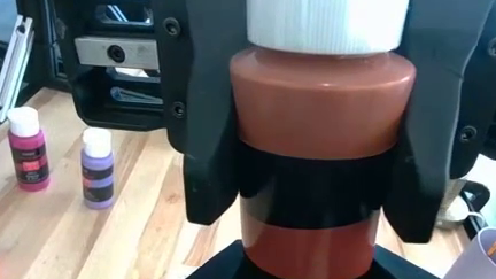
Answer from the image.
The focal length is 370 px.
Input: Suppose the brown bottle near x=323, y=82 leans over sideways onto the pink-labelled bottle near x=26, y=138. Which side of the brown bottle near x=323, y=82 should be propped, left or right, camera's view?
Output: left
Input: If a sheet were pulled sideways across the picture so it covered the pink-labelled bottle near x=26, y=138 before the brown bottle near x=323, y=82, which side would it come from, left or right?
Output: left
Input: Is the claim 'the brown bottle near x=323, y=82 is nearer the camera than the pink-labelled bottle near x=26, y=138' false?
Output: no
